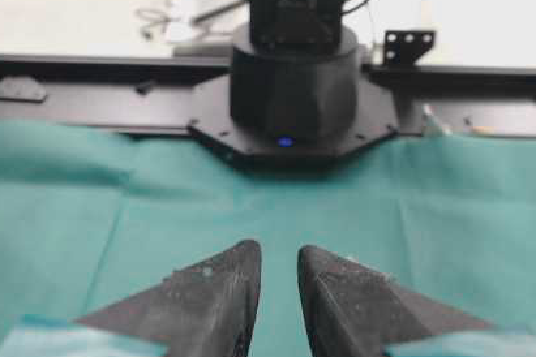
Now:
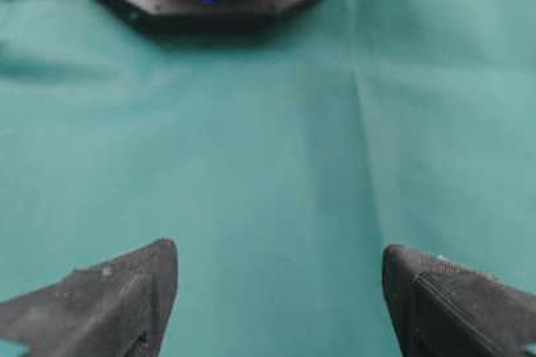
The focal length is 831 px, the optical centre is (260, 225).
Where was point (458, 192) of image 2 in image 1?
[476, 283]
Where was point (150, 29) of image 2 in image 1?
[241, 166]
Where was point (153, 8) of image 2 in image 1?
[245, 150]
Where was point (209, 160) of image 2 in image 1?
[287, 257]
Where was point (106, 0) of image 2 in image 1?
[208, 145]
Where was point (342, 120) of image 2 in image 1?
[388, 232]
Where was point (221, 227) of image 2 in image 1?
[297, 300]
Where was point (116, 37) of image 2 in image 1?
[216, 171]
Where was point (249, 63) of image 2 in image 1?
[317, 192]
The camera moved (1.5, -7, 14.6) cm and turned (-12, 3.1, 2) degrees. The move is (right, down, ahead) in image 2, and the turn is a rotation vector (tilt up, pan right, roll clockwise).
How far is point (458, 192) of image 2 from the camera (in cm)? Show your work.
Match in image 1: (476, 283)
Lens distortion: small
Corrected for the turn = (476, 283) rotated by (12, -3.1, -2) degrees = (429, 102)
Parallax in y = 102 − 192 = -90 px
Pixels from centre = 102 − 225 = -123 px
Depth = (focal length × move down − pixels from centre × move ahead) ÷ parallax = (831 × (-7) − (-123) × 14.6) ÷ (-90) = (-5817 − (-1795.8)) ÷ (-90) = -4021.2 ÷ (-90) = 44.7 cm
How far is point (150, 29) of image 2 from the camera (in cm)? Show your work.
Match in image 1: (241, 166)
Lens distortion: small
Corrected for the turn = (241, 166) rotated by (12, -3.1, -2) degrees = (189, -13)
Parallax in y = -13 − 29 = -42 px
Pixels from centre = -13 − 225 = -238 px
Depth = (focal length × move down − pixels from centre × move ahead) ÷ parallax = (831 × (-7) − (-238) × 14.6) ÷ (-42) = (-5817 − (-3474.8)) ÷ (-42) = -2342.2 ÷ (-42) = 55.8 cm
